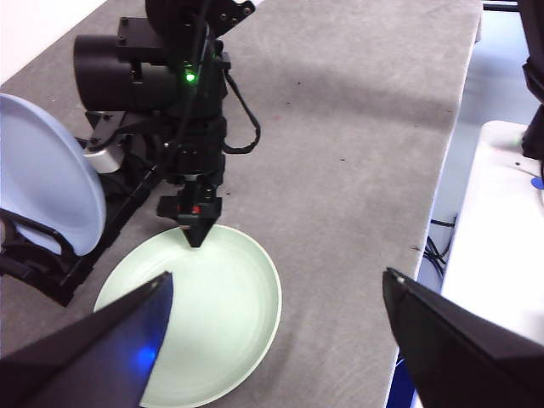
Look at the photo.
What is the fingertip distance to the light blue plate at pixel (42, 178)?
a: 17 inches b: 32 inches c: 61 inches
a
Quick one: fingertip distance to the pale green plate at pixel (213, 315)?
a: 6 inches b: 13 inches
b
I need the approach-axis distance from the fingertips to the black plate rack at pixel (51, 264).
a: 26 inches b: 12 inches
b
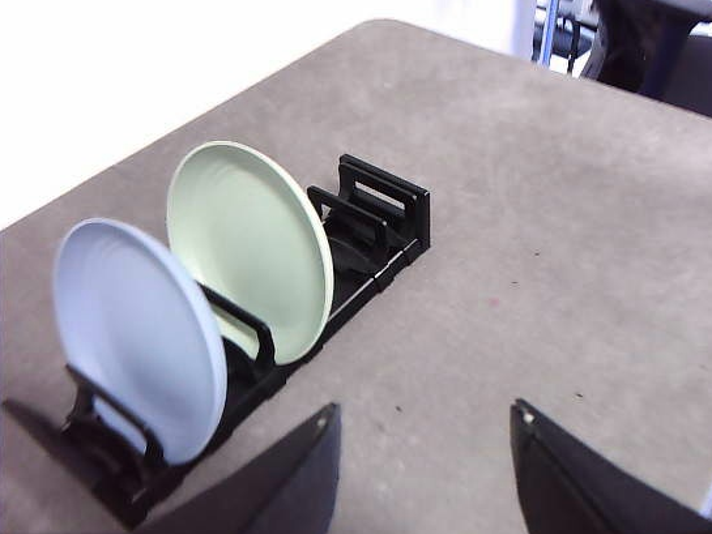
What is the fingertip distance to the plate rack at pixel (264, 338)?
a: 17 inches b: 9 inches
a
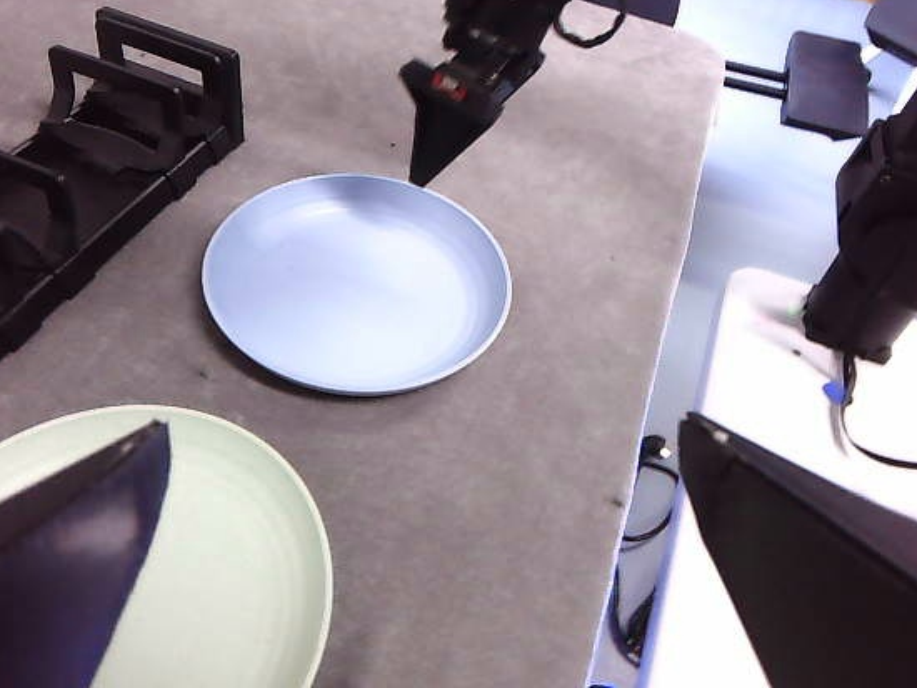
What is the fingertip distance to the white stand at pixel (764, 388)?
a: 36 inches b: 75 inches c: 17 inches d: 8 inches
c
